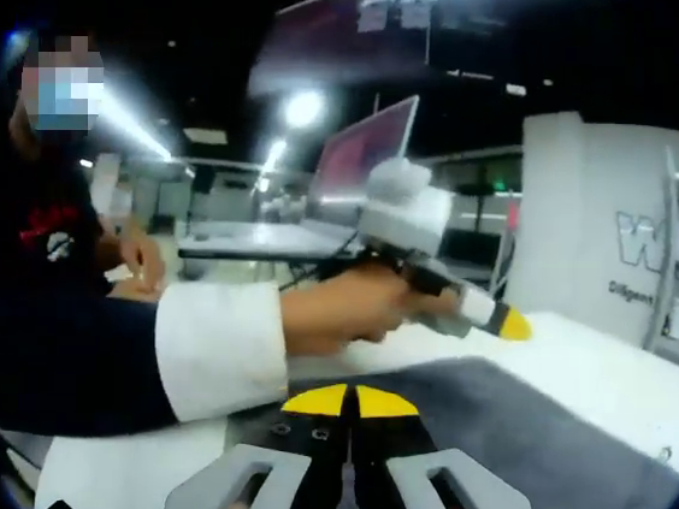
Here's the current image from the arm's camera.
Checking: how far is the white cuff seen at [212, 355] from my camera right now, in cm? 12.8 cm
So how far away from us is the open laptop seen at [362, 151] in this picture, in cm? 42.4 cm
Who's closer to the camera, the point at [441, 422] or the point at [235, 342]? the point at [235, 342]
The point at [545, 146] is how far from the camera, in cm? 180.0 cm
